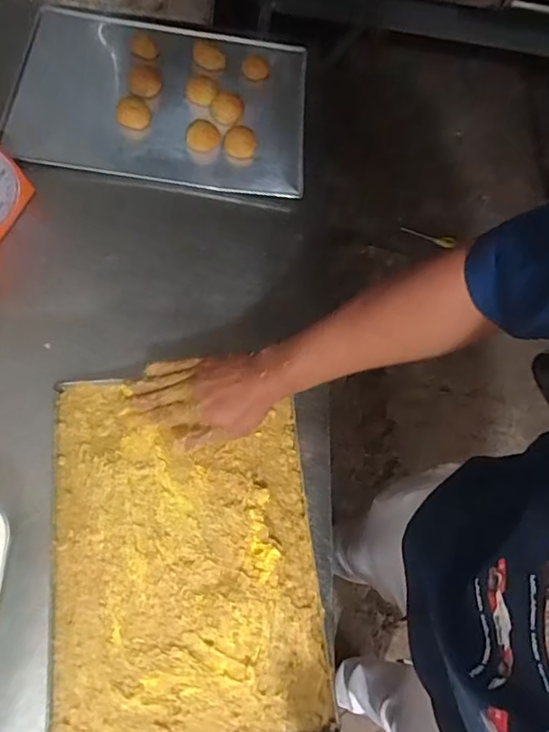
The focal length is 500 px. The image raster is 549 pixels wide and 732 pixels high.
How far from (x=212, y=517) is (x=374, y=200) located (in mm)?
1558

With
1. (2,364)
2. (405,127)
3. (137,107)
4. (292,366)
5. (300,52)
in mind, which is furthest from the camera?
(405,127)

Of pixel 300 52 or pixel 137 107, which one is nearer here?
pixel 137 107

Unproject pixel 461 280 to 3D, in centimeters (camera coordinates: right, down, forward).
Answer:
(14.7, -6.7, 40.5)

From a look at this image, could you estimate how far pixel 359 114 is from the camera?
169.3 cm

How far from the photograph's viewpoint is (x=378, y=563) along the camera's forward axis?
2.244ft

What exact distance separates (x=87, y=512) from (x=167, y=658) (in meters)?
0.182

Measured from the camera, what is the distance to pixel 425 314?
0.432 meters

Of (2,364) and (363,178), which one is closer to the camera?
(2,364)

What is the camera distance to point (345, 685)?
3.787 feet

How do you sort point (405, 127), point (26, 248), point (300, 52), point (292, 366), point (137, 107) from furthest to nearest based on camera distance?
point (405, 127), point (300, 52), point (137, 107), point (26, 248), point (292, 366)

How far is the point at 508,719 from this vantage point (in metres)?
0.294

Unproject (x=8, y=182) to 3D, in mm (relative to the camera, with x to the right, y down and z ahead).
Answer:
(-367, -253, 671)

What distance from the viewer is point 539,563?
31.8 cm

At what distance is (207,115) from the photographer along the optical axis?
80.8 cm

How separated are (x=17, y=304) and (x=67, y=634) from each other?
0.426 meters

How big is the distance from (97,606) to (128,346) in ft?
1.071

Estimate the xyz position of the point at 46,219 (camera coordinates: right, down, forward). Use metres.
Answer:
(-0.332, -0.213, 0.710)

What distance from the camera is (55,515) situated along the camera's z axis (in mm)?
557

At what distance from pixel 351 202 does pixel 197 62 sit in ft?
3.497

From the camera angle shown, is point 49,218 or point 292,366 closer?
point 292,366

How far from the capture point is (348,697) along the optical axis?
1.159 metres

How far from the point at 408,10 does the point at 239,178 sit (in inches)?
36.51
